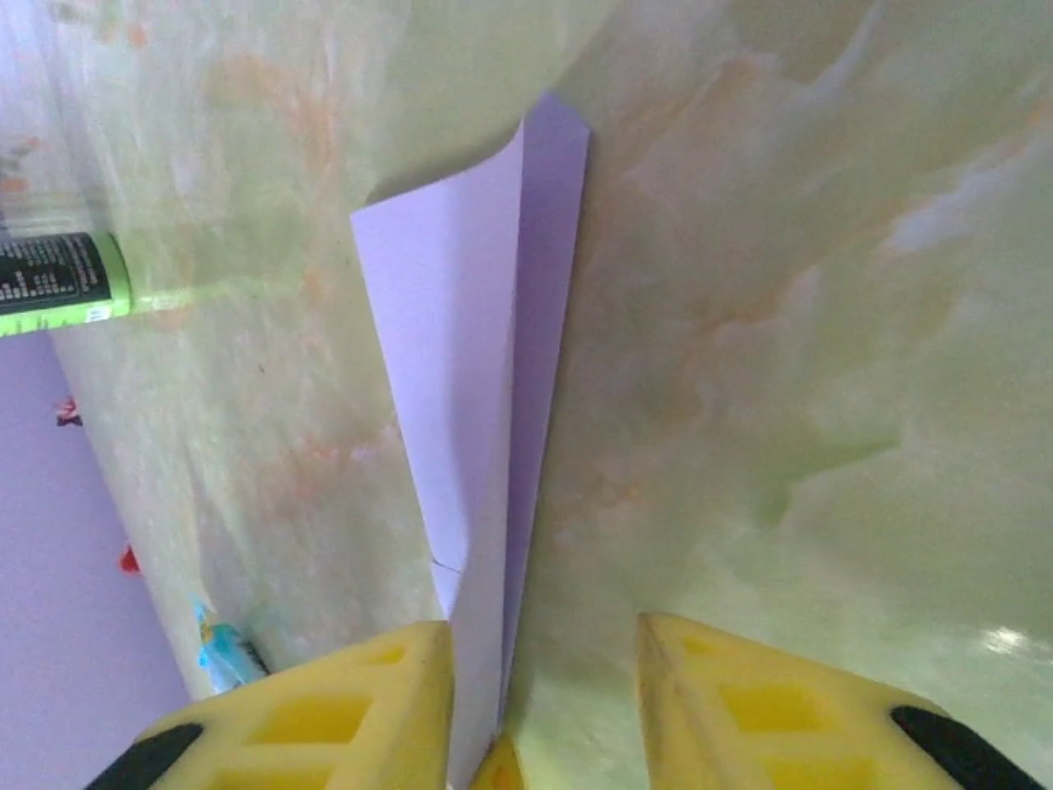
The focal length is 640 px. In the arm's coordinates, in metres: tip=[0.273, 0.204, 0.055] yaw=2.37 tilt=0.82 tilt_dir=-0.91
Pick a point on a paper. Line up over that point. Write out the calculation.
Paper: at (466, 255)
Going straight down, the gripper lands at: (710, 532)
Gap right in the image ≈ -0.064 m
Gap up in the image ≈ 0.048 m
Image right, in the arm's axes = (cos(yaw), sin(yaw)) = (cos(2.37), sin(2.37)) = (-0.717, 0.697)
Image up, in the arm's axes = (-sin(yaw), cos(yaw)) = (-0.697, -0.717)
Move = gap right · image right + gap up · image up = -0.064 · (-0.717, 0.697) + 0.048 · (-0.697, -0.717) = (0.012, -0.079) m
Target = tip + move = (0.273, 0.204) + (0.012, -0.079) = (0.285, 0.125) m
Distance to move = √(0.012² + (-0.079)²) = 0.080 m
Lined up already (within 0.02 m)? 0.080 ≥ 0.02, so no
